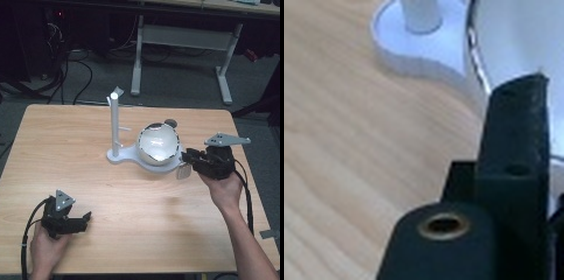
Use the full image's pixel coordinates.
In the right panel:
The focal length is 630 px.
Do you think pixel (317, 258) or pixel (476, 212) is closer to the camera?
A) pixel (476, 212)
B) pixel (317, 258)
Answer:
A) pixel (476, 212)
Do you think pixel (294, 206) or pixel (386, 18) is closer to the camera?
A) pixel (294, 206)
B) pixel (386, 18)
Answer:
A) pixel (294, 206)
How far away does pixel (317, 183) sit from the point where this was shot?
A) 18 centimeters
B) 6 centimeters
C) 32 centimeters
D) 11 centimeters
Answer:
C) 32 centimeters
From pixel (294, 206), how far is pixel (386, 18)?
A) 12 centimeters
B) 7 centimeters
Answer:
A) 12 centimeters
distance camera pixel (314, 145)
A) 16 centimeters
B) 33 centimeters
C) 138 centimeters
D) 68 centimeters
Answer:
B) 33 centimeters
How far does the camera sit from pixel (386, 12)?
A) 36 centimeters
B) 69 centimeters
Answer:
A) 36 centimeters
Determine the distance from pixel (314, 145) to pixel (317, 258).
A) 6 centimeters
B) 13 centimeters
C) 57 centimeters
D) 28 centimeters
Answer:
A) 6 centimeters
